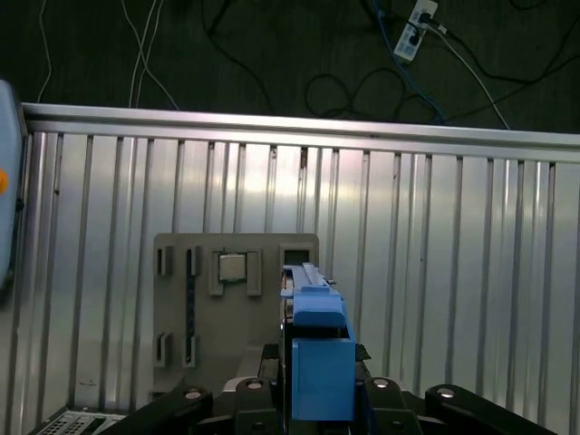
The depth of the disk at (322,373) is 4.6 in.
The real-world distance between the spot at pixel (78,387) and the disk at (322,373) is approximately 18.5 in.
The distance between the lens and the spot at pixel (215,21) is 52.4 in.
The depth of the spot at pixel (559,46) is 52.1 in.
Measured from the camera, the spot at pixel (336,113) is 51.9 in away.
The front-to-back separation from the spot at pixel (487,213) back to the spot at pixel (311,21) is 34.0 in.
